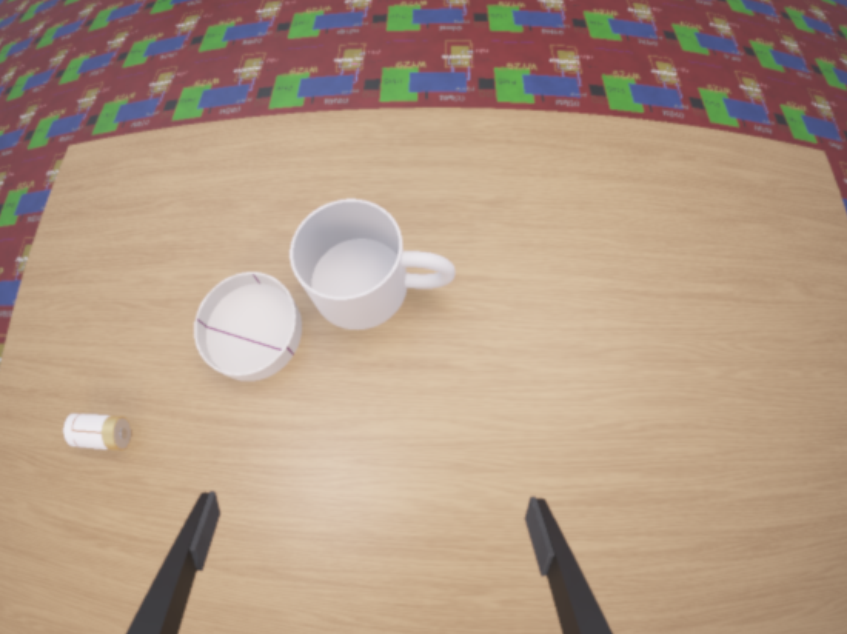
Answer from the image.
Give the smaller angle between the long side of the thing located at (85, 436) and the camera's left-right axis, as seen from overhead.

1 deg

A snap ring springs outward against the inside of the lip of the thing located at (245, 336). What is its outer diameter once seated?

8 centimetres

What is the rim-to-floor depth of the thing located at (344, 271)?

5 centimetres

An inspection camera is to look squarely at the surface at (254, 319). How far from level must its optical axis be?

90 deg

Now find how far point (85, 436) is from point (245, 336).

15 centimetres

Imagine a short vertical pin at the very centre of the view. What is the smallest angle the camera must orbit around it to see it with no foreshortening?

70 deg

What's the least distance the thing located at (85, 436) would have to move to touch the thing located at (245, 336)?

8 centimetres

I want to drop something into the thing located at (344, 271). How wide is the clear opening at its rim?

7 centimetres

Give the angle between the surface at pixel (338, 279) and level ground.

0 deg

